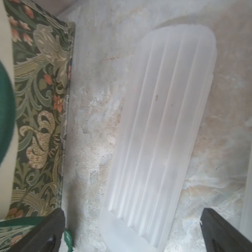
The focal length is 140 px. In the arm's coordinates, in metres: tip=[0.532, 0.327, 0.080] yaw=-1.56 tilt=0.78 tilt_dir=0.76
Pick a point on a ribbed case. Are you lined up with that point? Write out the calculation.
Ribbed case: at (157, 134)
Spot straight below the gripper: (165, 189)
Gap right in the picture ~ -0.009 m
Gap up in the picture ~ 0.052 m
Picture right, in the arm's axes = (cos(yaw), sin(yaw)) = (cos(-1.56), sin(-1.56)) = (0.011, -1.000)
Picture up, in the arm's axes = (-sin(yaw), cos(yaw)) = (1.000, 0.011)
Move = gap right * picture right + gap up * picture up = -0.009 * (0.011, -1.000) + 0.052 * (1.000, 0.011) = (0.052, 0.010) m
New position = tip + move = (0.532, 0.327) + (0.052, 0.010) = (0.584, 0.337) m
Length of the move = sqrt(0.052**2 + 0.010**2) = 0.053 m
Lined up (within 0.02 m)? 0.053 >= 0.02, so no
